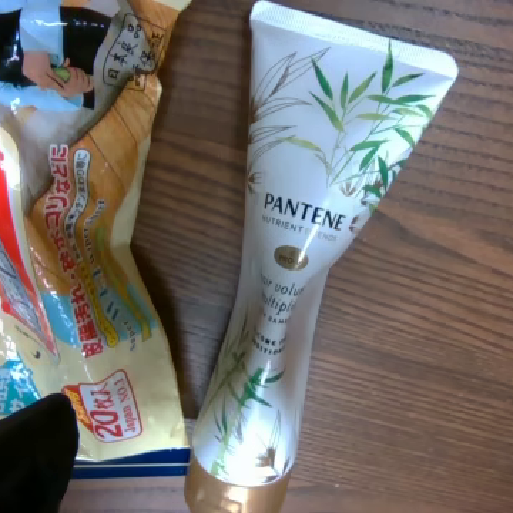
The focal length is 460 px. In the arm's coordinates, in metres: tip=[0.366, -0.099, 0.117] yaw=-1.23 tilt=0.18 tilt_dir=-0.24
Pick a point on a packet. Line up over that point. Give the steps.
Packet: pixel (6, 87)
Spot straight below the gripper: (288, 292)
Error right in the image ≈ -0.083 m
Error up in the image ≈ 0.066 m
Image right, in the arm's axes = (cos(yaw), sin(yaw)) = (cos(-1.23), sin(-1.23)) = (0.334, -0.942)
Image up, in the arm's axes = (-sin(yaw), cos(yaw)) = (0.942, 0.334)
Move = error right · image right + error up · image up = -0.083 · (0.334, -0.942) + 0.066 · (0.942, 0.334) = (0.034, 0.100) m
New position = tip + move = (0.366, -0.099) + (0.034, 0.100) = (0.400, 0.001) m
Length of the move = √(0.034² + 0.100²) = 0.106 m
Lined up to begin with (within 0.02 m)? 0.106 ≥ 0.02, so no
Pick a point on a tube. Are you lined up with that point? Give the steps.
Tube: pixel (352, 86)
Spot straight below the gripper: (288, 292)
Error right in the image ≈ 0.023 m
Error up in the image ≈ 0.069 m
Image right, in the arm's axes = (cos(yaw), sin(yaw)) = (cos(-1.23), sin(-1.23)) = (0.334, -0.942)
Image up, in the arm's axes = (-sin(yaw), cos(yaw)) = (0.942, 0.334)
Move = error right · image right + error up · image up = 0.023 · (0.334, -0.942) + 0.069 · (0.942, 0.334) = (0.073, 0.001) m
New position = tip + move = (0.366, -0.099) + (0.073, 0.001) = (0.439, -0.098) m
Length of the move = √(0.073² + 0.001²) = 0.073 m
Lined up (within 0.02 m)? 0.073 ≥ 0.02, so no
